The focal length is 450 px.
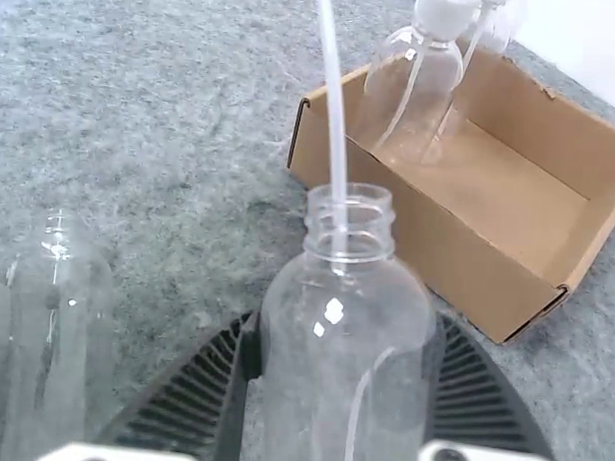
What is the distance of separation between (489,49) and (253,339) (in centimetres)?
22.1

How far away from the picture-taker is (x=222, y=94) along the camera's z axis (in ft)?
0.98

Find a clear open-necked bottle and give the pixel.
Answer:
(341, 339)

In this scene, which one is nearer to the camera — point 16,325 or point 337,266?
point 337,266

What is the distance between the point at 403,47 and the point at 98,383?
187mm

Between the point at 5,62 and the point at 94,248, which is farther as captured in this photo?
the point at 5,62

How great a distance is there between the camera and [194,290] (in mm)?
212

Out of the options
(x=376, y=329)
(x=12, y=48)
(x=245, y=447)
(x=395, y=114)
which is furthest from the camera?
(x=12, y=48)

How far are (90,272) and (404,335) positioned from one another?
6.19 inches

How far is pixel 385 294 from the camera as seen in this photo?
0.11m

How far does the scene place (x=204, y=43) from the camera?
0.33 m

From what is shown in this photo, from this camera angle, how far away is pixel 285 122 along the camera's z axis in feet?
0.96

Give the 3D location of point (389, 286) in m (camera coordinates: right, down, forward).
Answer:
(0.020, 0.014, 0.108)

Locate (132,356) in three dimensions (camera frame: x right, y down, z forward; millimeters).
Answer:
(-72, 52, 189)

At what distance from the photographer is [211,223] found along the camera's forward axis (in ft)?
0.77

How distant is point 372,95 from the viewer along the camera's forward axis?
0.23m

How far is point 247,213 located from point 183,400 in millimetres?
159

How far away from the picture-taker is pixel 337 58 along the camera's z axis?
13.77 inches
